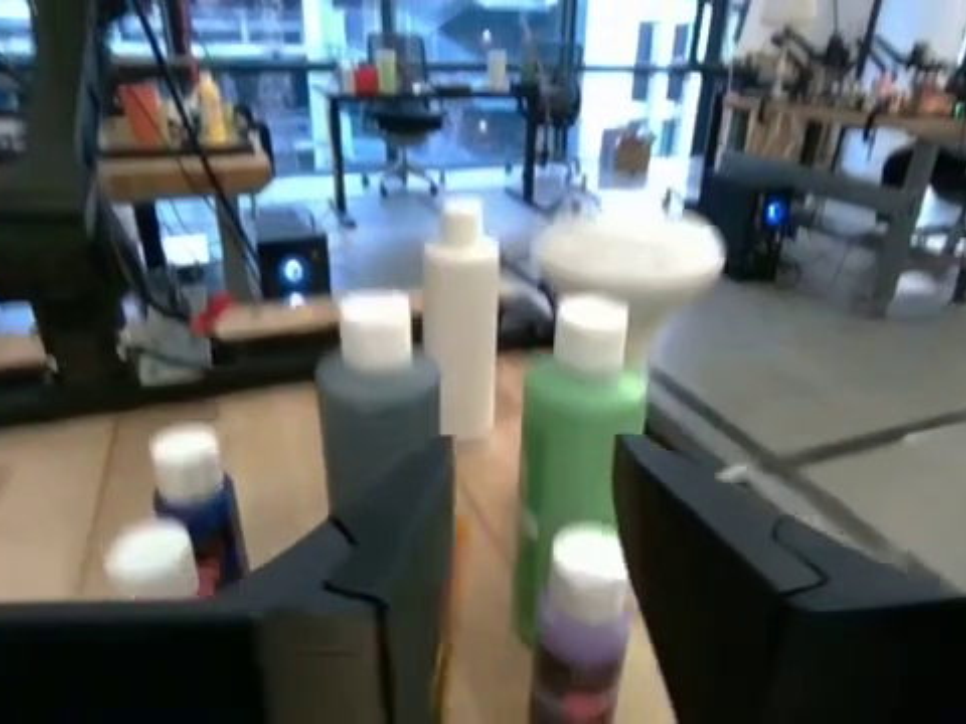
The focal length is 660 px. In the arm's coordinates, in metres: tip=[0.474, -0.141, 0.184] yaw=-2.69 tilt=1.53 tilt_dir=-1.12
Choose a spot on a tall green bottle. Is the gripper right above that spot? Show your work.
Tall green bottle: pixel (584, 395)
Where the gripper would land: below the picture
Gap right in the picture ≈ 0.025 m
Gap up in the picture ≈ 0.126 m
Picture right, in the arm's axes = (cos(yaw), sin(yaw)) = (cos(-2.69), sin(-2.69)) = (-0.900, -0.436)
Picture up, in the arm's axes = (-sin(yaw), cos(yaw)) = (0.436, -0.900)
Move = gap right * picture right + gap up * picture up = 0.025 * (-0.900, -0.436) + 0.126 * (0.436, -0.900) = (0.032, -0.124) m
Goal = tip + move = (0.474, -0.141) + (0.032, -0.124) = (0.506, -0.265) m
Distance to move = sqrt(0.032^2 + (-0.124)^2) = 0.128 m
Lined up (within 0.02 m)? 0.128 >= 0.02, so no
